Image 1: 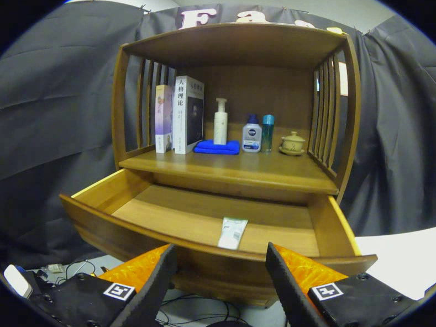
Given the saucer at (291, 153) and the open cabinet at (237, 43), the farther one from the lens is the saucer.
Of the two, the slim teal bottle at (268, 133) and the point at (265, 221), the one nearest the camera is the point at (265, 221).
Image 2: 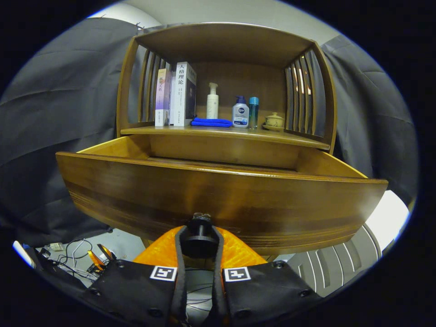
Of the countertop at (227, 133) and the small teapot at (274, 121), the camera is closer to the countertop.
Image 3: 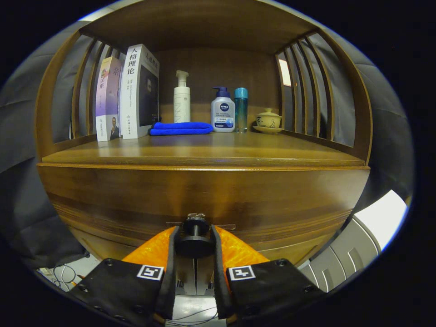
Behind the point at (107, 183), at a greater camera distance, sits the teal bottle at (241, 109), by 25 centimeters.
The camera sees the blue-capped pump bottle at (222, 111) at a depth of 35 centimeters.
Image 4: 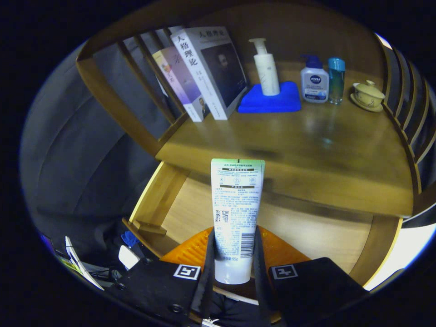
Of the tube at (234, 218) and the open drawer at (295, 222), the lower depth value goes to the tube.
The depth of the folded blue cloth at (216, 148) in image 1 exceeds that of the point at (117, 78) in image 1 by 17 centimeters.
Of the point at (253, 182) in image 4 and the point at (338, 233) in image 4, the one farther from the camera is the point at (338, 233) in image 4.
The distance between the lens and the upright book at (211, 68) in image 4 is 23 centimeters.
